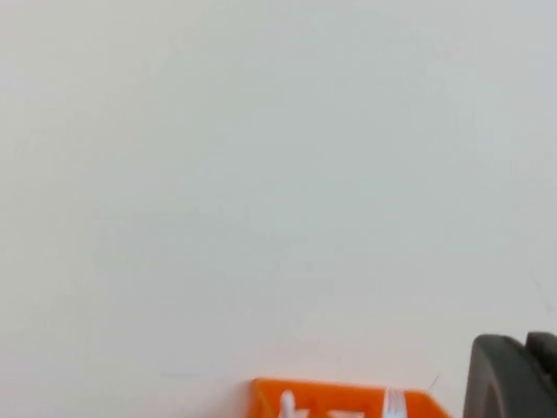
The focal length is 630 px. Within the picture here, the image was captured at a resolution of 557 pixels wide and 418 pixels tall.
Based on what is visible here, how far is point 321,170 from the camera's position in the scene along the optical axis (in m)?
0.568

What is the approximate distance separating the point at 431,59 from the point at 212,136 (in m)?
0.208

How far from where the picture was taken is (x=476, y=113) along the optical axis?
1.955 feet

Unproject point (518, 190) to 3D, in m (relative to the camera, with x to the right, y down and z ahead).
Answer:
(0.237, -0.018, 0.632)

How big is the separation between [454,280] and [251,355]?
0.717 ft

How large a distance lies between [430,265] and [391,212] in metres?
0.073

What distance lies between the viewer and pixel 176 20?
1.663 feet

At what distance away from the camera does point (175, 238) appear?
1.780 ft

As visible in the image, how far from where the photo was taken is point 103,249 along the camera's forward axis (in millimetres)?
526

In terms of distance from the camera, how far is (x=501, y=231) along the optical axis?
64.0cm

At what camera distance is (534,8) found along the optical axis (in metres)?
0.586

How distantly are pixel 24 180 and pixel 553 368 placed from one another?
469 millimetres

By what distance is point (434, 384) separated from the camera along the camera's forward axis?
0.668 metres

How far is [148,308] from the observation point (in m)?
0.548

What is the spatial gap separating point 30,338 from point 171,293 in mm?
119

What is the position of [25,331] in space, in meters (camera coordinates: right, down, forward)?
(-0.208, 0.101, 0.520)

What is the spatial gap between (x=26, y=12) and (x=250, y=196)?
22.6 cm

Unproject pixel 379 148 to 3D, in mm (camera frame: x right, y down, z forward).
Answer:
(92, -55, 578)
